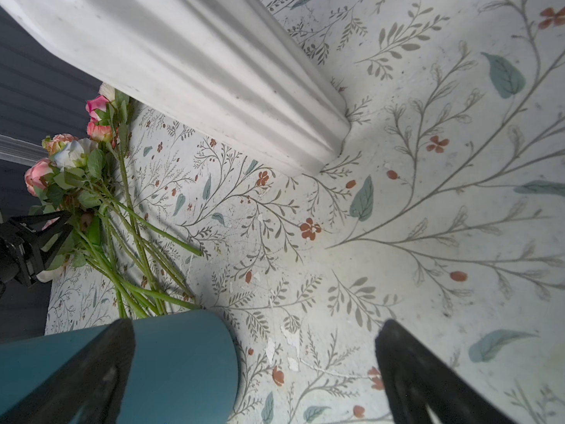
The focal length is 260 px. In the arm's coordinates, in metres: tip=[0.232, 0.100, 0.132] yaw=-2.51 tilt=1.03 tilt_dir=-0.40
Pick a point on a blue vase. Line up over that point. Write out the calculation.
Blue vase: at (155, 361)
Where the gripper would land: (368, 311)
Error right in the picture ≈ -0.126 m
Error up in the picture ≈ -0.030 m
Picture right, in the arm's axes = (cos(yaw), sin(yaw)) = (cos(-2.51), sin(-2.51)) = (-0.807, -0.590)
Picture up, in the arm's axes = (-sin(yaw), cos(yaw)) = (0.590, -0.807)
Move = error right · picture right + error up · picture up = -0.126 · (-0.807, -0.590) + (-0.030) · (0.590, -0.807) = (0.084, 0.099) m
Target = tip + move = (0.232, 0.100) + (0.084, 0.099) = (0.316, 0.199) m
Length of the move = √(0.084² + 0.099²) = 0.130 m
Lined up to begin with (within 0.02 m)? 0.130 ≥ 0.02, so no
